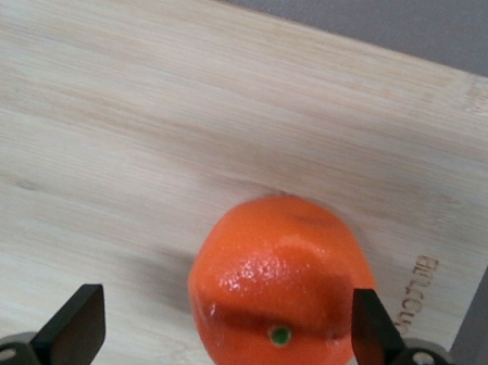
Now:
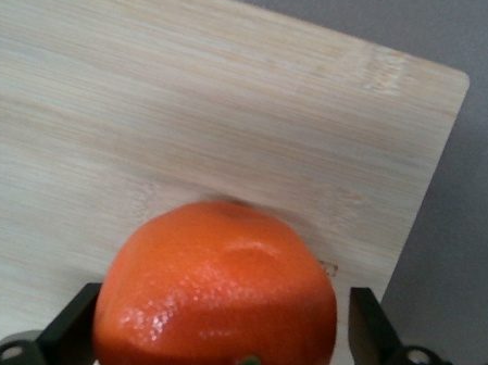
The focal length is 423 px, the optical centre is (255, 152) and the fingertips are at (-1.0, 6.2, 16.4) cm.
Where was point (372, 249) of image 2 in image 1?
[468, 246]
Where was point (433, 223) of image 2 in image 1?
out of view
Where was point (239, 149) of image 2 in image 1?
[357, 161]
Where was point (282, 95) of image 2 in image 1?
[395, 117]
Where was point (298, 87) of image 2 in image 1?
[409, 111]
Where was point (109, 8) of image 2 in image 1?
[255, 48]
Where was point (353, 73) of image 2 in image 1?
[456, 98]
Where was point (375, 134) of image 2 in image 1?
[474, 149]
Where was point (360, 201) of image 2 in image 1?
[459, 205]
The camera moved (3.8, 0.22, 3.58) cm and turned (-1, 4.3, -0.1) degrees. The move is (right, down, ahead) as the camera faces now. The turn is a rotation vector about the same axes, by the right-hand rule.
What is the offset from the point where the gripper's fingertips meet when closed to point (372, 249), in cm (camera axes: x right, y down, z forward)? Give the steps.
Match in image 1: (468, 246)
Lens distortion: small
Corrected for the turn = (468, 246) rotated by (1, -4.3, 0.1) degrees = (429, 236)
Shift in x = 429 − 372 = 57 px
Pixels from centre = 429 − 255 = 174 px
Depth = (focal length × move right − pixels from centre × move ahead) ÷ shift = (423 × 3.8 − 174 × 3.58) ÷ 57 = (1607.4 − 622.92) ÷ 57 = 984.48 ÷ 57 = 17.3 cm
Right of the camera = (x − centre x) × depth ÷ focal length = (372 − 255) × 17.3 ÷ 423 = 4.8 cm
Down from the camera = (y − centre y) × depth ÷ focal length = (249 − 152) × 17.3 ÷ 423 = 4.0 cm
Offset = (right, down, depth) − fingertips = (4.8, 4.0, 17.3) − (-1.0, 6.2, 16.4) = (5.8, -2.2, 0.9) cm
If I closed now, would that point be between the fingertips? no
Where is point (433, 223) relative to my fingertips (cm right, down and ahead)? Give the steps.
Match in image 1: out of view, so can't triangulate
Estimated depth ≈ 17.8 cm
Right of the camera = (x − centre x) × depth ÷ focal length = (433 − 255) × 17.8 ÷ 423 = 7.5 cm
Down from the camera = (y − centre y) × depth ÷ focal length = (223 − 152) × 17.8 ÷ 423 = 3.0 cm
Offset = (right, down, depth) − fingertips = (7.5, 3.0, 17.8) − (-1.0, 6.2, 16.4) = (8.5, -3.2, 1.4) cm
If I closed now, would that point be between the fingertips? no
